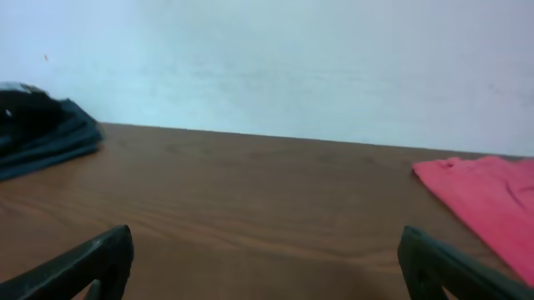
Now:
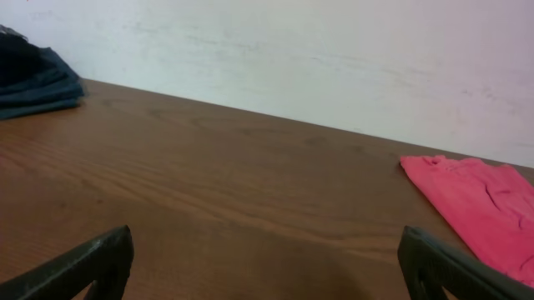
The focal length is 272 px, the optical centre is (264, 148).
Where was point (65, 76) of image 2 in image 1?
[84, 123]
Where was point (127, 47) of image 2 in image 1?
[137, 89]
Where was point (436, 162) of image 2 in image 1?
[451, 165]
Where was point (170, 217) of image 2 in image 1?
[192, 250]
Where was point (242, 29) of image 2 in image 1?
[242, 59]
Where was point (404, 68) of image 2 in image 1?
[404, 76]
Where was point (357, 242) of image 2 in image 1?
[378, 258]
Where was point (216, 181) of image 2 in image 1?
[233, 209]
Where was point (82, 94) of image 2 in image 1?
[100, 139]
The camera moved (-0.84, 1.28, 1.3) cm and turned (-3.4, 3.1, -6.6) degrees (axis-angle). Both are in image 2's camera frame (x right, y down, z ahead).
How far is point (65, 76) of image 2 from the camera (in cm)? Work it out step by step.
In image 1: (84, 123)
Lens distortion: small
Corrected for the turn = (84, 123) rotated by (3.4, -3.1, 6.6) degrees = (65, 83)
Parallax in y = 83 - 76 = 7 px, too small to triangulate
Estimated depth: about 57.1 cm
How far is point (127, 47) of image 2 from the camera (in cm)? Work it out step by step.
In image 1: (137, 89)
Lens distortion: small
Corrected for the turn = (137, 89) rotated by (3.4, -3.1, 6.6) degrees = (125, 54)
Parallax in y = 54 - 47 = 7 px, too small to triangulate
Estimated depth: about 60.8 cm
